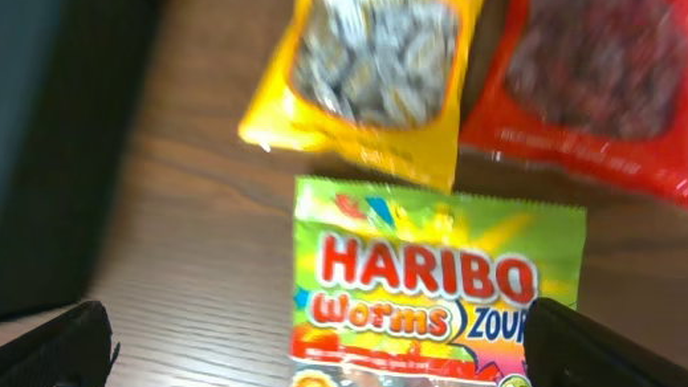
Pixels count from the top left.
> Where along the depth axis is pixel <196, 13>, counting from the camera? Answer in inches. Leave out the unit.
9.7
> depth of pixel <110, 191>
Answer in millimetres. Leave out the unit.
231
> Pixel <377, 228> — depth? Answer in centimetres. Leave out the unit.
22.1
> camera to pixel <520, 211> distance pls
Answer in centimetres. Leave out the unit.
22.2
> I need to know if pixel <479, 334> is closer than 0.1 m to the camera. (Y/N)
N
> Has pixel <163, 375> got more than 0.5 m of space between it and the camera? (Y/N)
N
